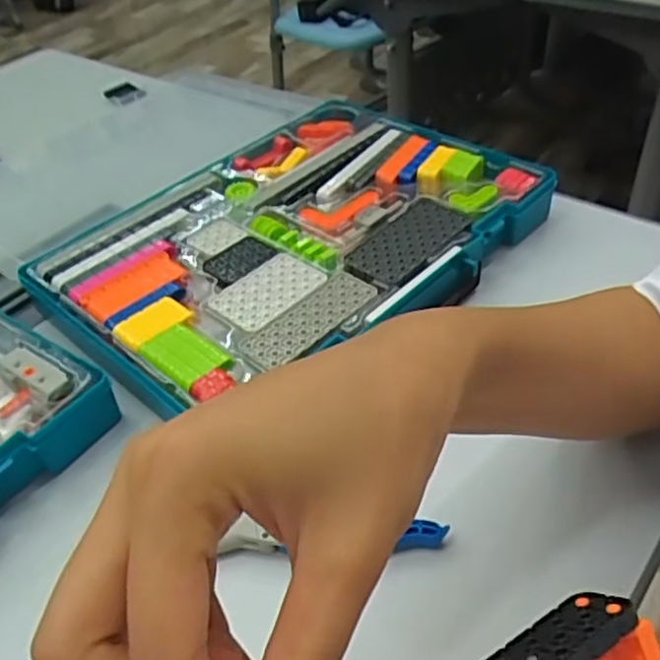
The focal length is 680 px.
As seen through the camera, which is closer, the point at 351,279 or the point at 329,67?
the point at 351,279

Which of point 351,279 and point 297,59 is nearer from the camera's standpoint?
point 351,279

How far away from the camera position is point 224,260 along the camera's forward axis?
50.7cm

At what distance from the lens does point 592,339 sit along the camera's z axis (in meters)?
0.30

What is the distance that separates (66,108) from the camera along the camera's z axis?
2.644ft

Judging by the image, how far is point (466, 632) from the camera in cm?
34.2

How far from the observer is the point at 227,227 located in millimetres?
536

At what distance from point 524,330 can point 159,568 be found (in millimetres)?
162

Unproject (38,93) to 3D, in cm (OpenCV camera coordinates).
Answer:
(-33.9, -27.6, 79.2)

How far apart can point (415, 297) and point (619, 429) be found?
173mm

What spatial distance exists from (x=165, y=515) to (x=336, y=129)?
1.791 feet

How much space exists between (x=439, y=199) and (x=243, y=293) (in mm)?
183

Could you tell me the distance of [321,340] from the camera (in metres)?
0.44

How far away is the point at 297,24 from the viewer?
1.58 meters

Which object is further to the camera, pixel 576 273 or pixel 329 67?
pixel 329 67

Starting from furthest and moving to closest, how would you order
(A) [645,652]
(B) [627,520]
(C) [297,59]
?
(C) [297,59] → (B) [627,520] → (A) [645,652]

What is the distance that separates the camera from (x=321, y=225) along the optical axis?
0.54 m

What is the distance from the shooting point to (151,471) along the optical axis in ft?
0.52

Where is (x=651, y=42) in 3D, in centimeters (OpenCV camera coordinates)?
(45.7, -40.8, 96.4)

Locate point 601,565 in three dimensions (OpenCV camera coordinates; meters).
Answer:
(0.144, 0.125, 0.360)

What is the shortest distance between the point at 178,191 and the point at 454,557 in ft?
1.26

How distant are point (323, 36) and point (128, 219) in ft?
4.04

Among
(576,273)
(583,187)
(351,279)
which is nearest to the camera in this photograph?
(351,279)
